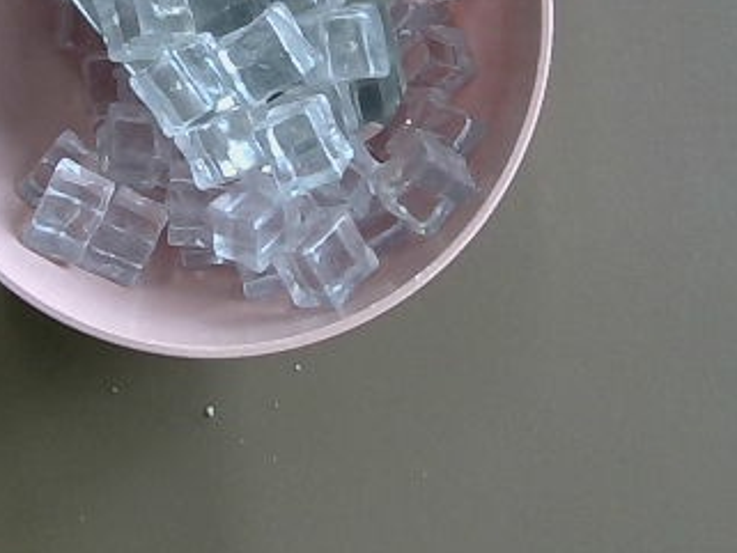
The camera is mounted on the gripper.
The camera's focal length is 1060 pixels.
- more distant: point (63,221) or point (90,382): Point (90,382).
